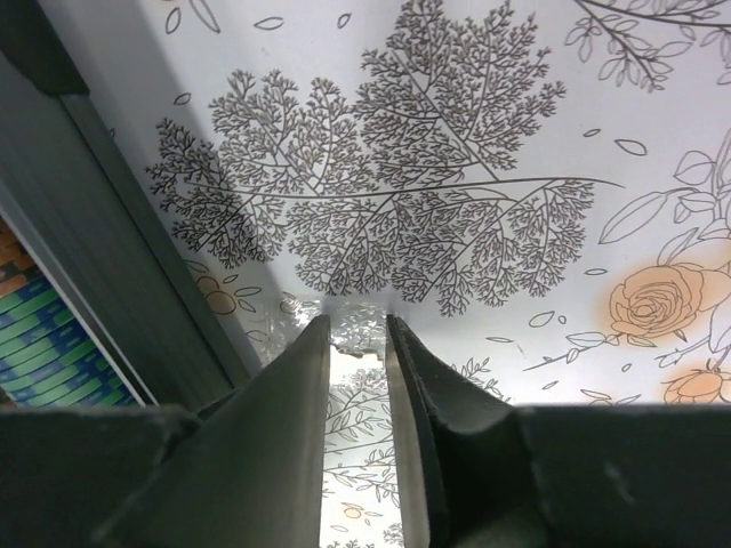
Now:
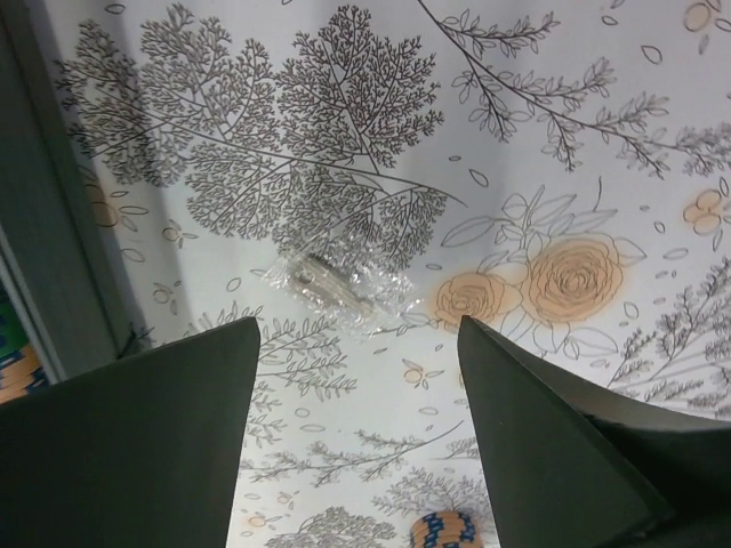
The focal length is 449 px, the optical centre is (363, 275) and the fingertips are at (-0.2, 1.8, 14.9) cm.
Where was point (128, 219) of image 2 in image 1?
[245, 302]
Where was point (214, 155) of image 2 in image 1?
[310, 214]
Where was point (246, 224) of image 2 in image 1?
[361, 277]
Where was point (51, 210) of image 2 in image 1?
[169, 314]
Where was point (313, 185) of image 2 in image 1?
[424, 215]
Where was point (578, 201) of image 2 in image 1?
out of view
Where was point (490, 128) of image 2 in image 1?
[632, 79]
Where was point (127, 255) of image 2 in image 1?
[252, 337]
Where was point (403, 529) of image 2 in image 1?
out of view
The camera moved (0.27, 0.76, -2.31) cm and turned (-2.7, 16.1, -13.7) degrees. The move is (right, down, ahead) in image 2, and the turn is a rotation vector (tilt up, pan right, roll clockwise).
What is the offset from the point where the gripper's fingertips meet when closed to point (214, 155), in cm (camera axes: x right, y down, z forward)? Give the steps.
Same point in image 1: (310, 214)
Lens distortion: small
Without the rotation = (310, 214) rotated by (2.7, -16.1, 13.7) degrees = (195, 160)
Parallax in x = 195 - 214 = -19 px
Pixels from centre = 195 - 363 = -168 px
Depth = (focal length * move right - pixels from centre * move ahead) / parallax = (449 * 0.27 - (-168) * (-2.31)) / (-19) = (121.23 - 388.08) / (-19) = -266.85 / (-19) = 14.0 cm
Right of the camera = (x - centre x) * depth / focal length = (214 - 363) * 14.0 / 449 = -4.6 cm
Down from the camera = (y - centre y) * depth / focal length = (155 - 275) * 14.0 / 449 = -3.7 cm
Offset = (right, down, depth) - fingertips = (-4.6, -3.7, 14.0) - (-0.2, 1.8, 14.9) = (-4.4, -5.5, -0.9) cm
Would the fingertips close on that exact spot? no
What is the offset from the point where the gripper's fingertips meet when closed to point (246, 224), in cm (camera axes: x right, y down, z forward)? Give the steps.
Same point in image 1: (361, 277)
Lens distortion: small
Without the rotation = (361, 277) rotated by (2.7, -16.1, 13.7) degrees = (235, 239)
Parallax in y = 239 - 224 = 15 px
Pixels from centre = 239 - 275 = -36 px
Depth = (focal length * move down - pixels from centre * move ahead) / parallax = (449 * 0.76 - (-36) * (-2.31)) / 15 = (341.24 - 83.16) / 15 = 258.08 / 15 = 17.2 cm
Right of the camera = (x - centre x) * depth / focal length = (246 - 363) * 17.2 / 449 = -4.5 cm
Down from the camera = (y - centre y) * depth / focal length = (224 - 275) * 17.2 / 449 = -2.0 cm
Offset = (right, down, depth) - fingertips = (-4.5, -2.0, 17.2) - (-0.2, 1.8, 14.9) = (-4.3, -3.8, 2.3) cm
Would the fingertips close on that exact spot? no
